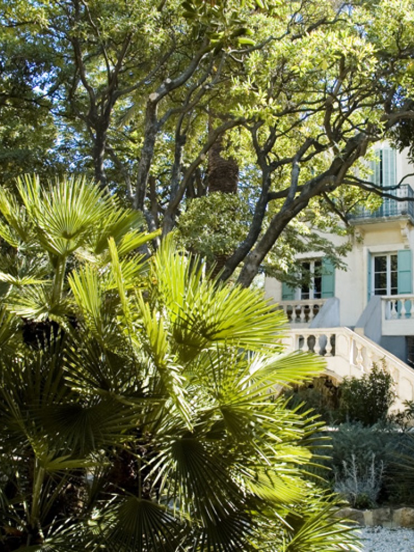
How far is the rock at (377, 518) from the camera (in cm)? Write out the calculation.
Edges: (363, 517), (392, 517)
True span ~ 28.2 cm
Apparent span = 392 - 363 = 29 px
Focal length ~ 690 px
Distance from the camera = focal length * true span / apparent span = 690 * 28.2 / 29 = 671.0 cm
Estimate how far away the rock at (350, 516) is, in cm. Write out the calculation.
Edges: (337, 512), (363, 524)
True span ~ 28.5 cm
Apparent span = sqrt((363 - 337)**2 + (524 - 512)**2) = 29 px
Distance from the camera = focal length * true span / apparent span = 690 * 28.5 / 29 = 678.1 cm
